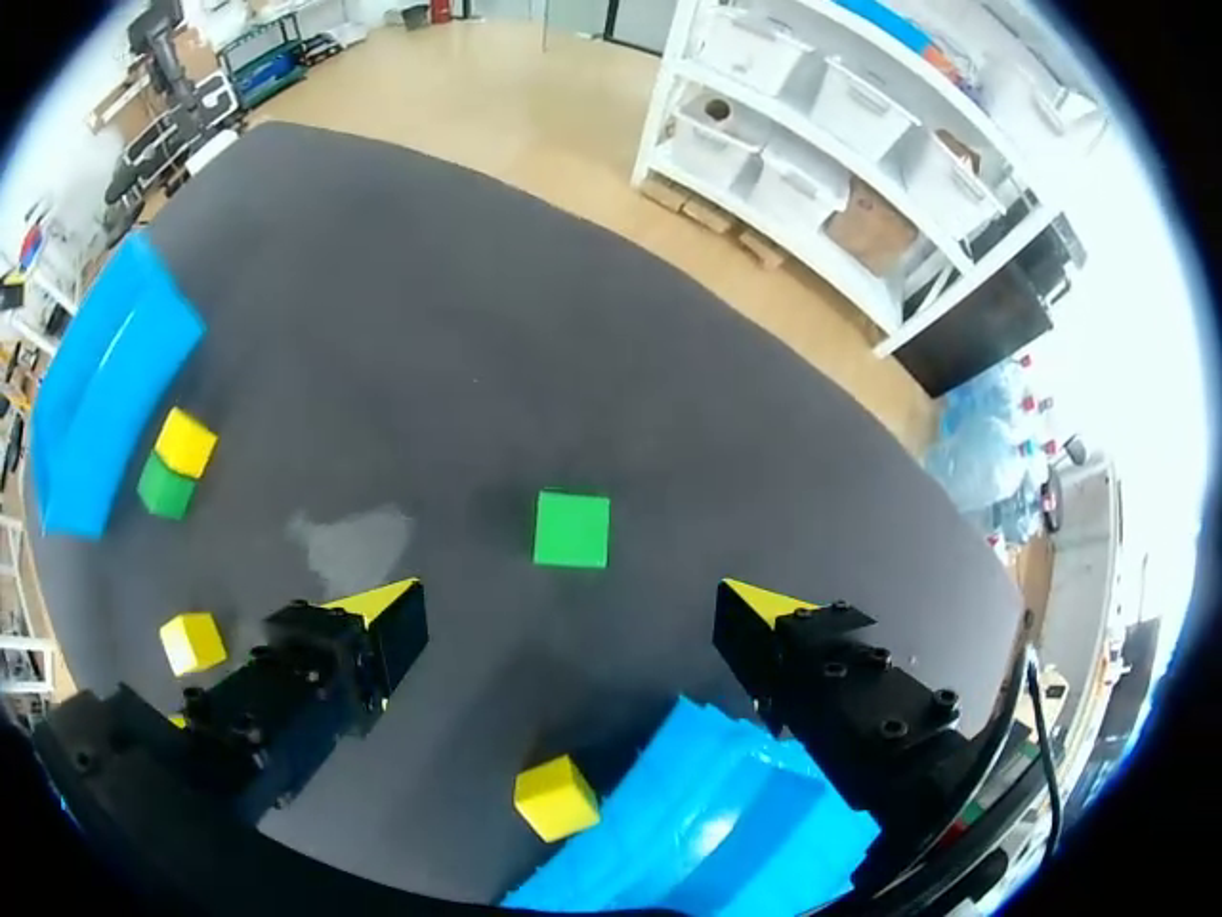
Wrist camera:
Input: Across, is the green cube @ (573, 528) bigger than 14 mm? Return a boolean.
Output: True
Input: What is the depth value of the green cube @ (573, 528)? In mm, please.
Output: 161
